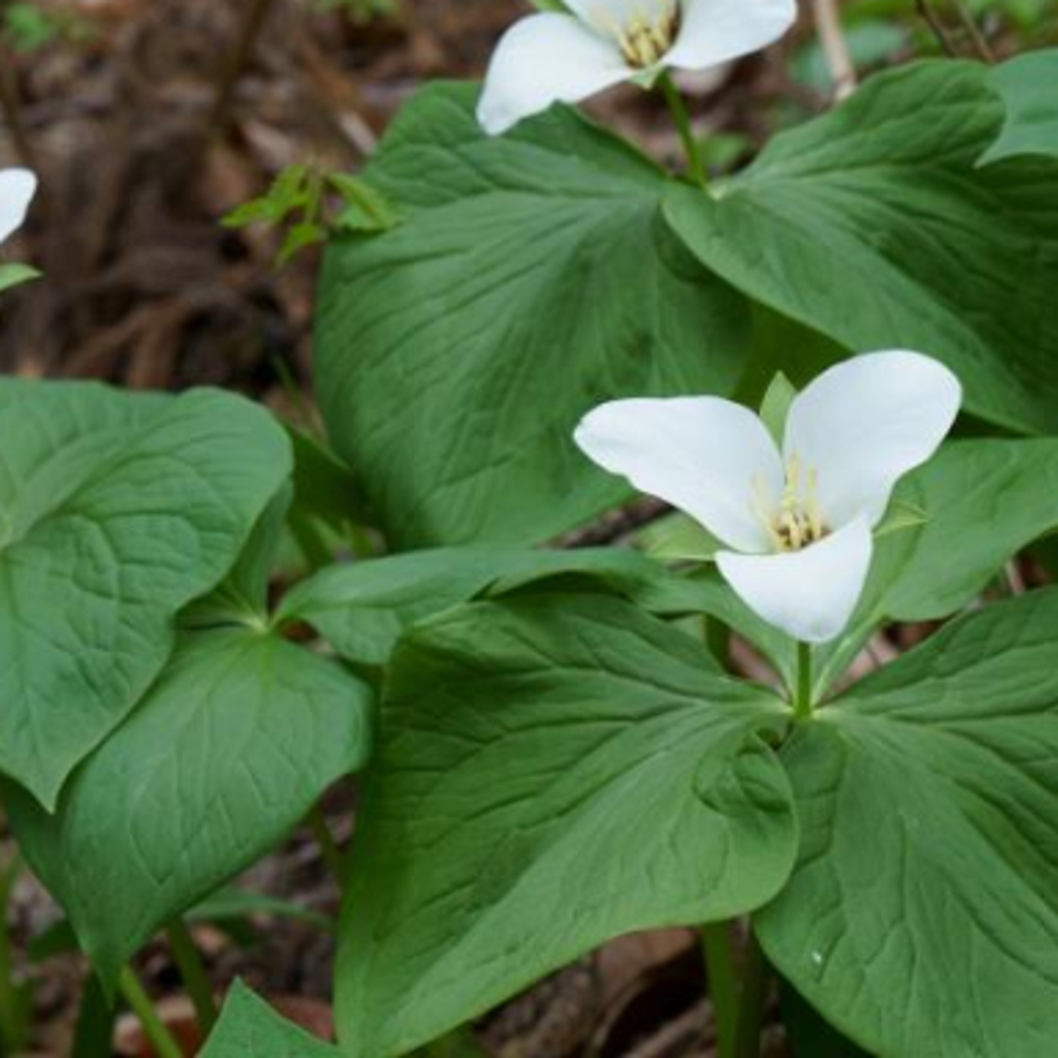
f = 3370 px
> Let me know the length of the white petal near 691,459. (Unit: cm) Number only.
3.2
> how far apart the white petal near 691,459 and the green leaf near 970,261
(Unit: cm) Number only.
10.8
